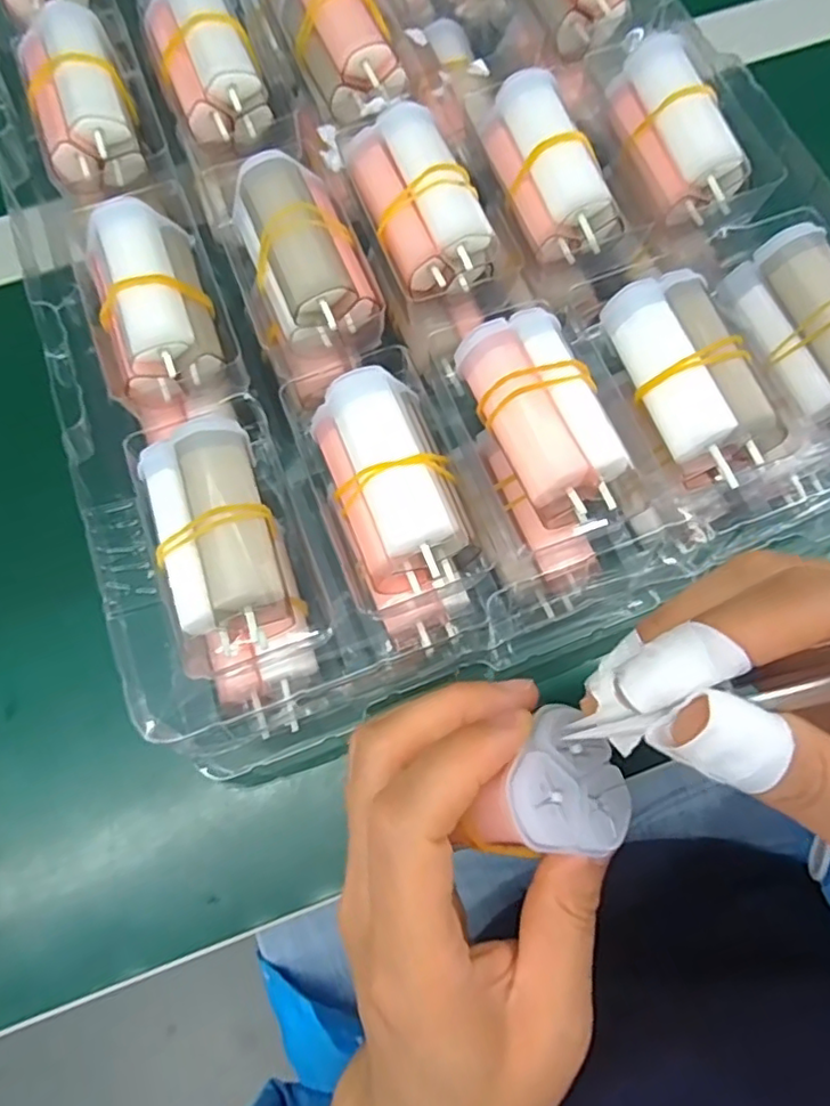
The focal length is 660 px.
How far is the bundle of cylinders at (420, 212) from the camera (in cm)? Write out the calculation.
Endpoints: (383, 109), (465, 290)
Actual size ≈ 7.1 cm
Size in pixels = √((465 − 383)² + (290 − 109)²) = 199 px
Distance = focal length × actual size / size in pixels = 660 × 7.1 / 199 = 23.5 cm
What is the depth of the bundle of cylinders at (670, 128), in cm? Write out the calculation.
Endpoints: (640, 38), (724, 212)
Actual size ≈ 7.3 cm
Size in pixels = √((724 − 640)² + (212 − 38)²) = 193 px
Distance = focal length × actual size / size in pixels = 660 × 7.3 / 193 = 25.0 cm
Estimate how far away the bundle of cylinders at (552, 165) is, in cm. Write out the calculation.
Endpoints: (512, 73), (598, 253)
Actual size ≈ 7.4 cm
Size in pixels = √((598 − 512)² + (253 − 73)²) = 199 px
Distance = focal length × actual size / size in pixels = 660 × 7.4 / 199 = 24.5 cm
